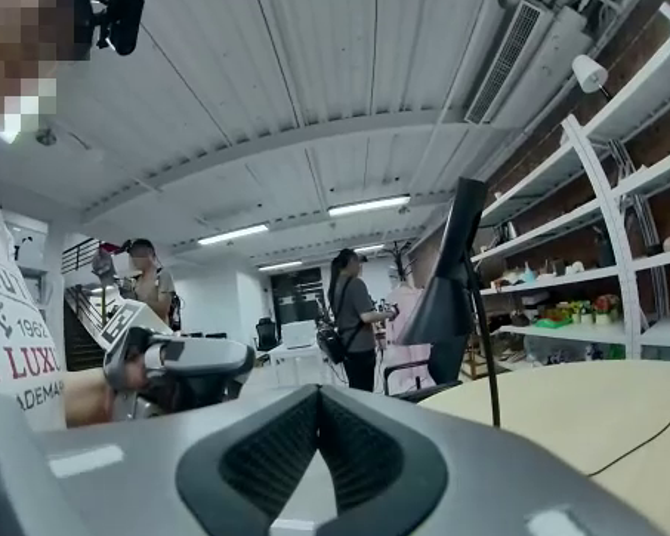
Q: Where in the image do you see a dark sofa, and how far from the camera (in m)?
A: can't see any dark sofa
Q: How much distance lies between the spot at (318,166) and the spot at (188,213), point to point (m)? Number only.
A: 2.16
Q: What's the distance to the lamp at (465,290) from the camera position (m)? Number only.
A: 0.32
